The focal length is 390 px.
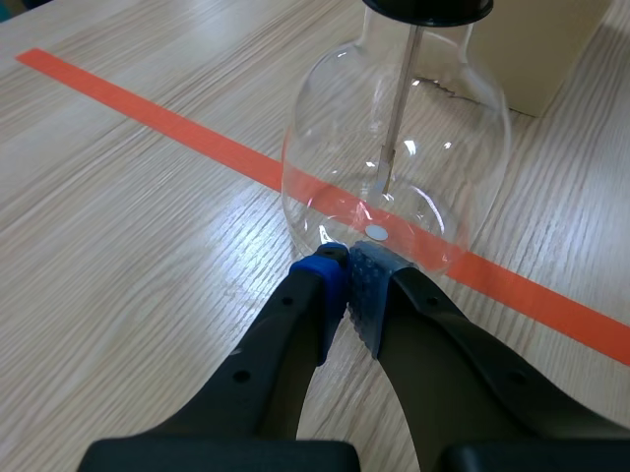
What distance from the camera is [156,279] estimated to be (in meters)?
0.189

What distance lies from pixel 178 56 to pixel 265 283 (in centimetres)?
21.7

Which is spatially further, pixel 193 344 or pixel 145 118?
pixel 145 118

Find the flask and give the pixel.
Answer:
(394, 167)

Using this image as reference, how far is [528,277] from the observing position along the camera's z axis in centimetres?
19.1

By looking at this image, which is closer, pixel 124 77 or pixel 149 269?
pixel 149 269

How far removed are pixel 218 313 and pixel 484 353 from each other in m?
0.126

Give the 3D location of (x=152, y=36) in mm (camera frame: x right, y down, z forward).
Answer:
(-137, -172, 317)

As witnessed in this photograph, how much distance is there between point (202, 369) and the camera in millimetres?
164

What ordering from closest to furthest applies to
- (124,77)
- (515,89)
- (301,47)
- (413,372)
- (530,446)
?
(530,446) < (413,372) < (515,89) < (124,77) < (301,47)

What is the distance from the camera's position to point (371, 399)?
158 mm

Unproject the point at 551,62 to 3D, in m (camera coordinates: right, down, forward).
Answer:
(0.143, -0.112, 0.234)

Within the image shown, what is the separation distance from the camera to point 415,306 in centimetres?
10.1

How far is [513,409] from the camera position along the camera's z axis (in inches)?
2.67

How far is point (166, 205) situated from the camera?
0.705 feet

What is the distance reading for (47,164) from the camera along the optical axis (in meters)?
0.233

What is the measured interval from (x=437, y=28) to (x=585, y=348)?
0.151 m

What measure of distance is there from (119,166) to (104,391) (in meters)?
0.134
